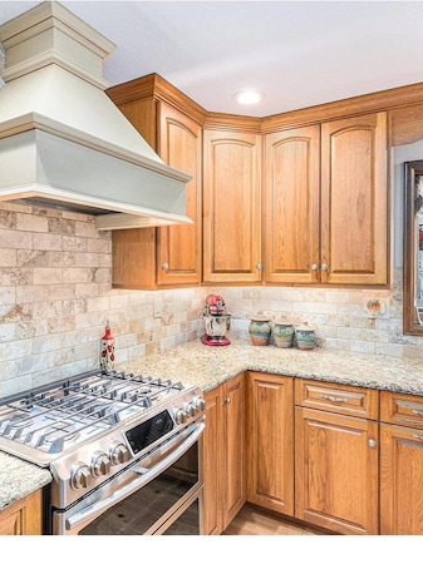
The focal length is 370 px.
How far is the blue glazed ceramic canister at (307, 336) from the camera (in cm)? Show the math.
Edges: (305, 324), (305, 350)
True size ≈ 17.4 cm
Size in the image = 350 - 324 = 26 px
Depth = focal length × true size / size in the image = 370 × 17.4 / 26 = 247.6 cm
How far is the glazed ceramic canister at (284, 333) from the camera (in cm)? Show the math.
Edges: (283, 322), (283, 348)
True size ≈ 18.2 cm
Size in the image = 348 - 322 = 26 px
Depth = focal length × true size / size in the image = 370 × 18.2 / 26 = 259.0 cm
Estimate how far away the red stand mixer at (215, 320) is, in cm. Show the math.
Edges: (215, 294), (215, 346)
True size ≈ 37.8 cm
Size in the image = 346 - 294 = 52 px
Depth = focal length × true size / size in the image = 370 × 37.8 / 52 = 269.0 cm
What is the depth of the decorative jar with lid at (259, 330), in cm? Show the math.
Edges: (259, 317), (259, 346)
True size ≈ 20.4 cm
Size in the image = 346 - 317 = 29 px
Depth = focal length × true size / size in the image = 370 × 20.4 / 29 = 260.3 cm
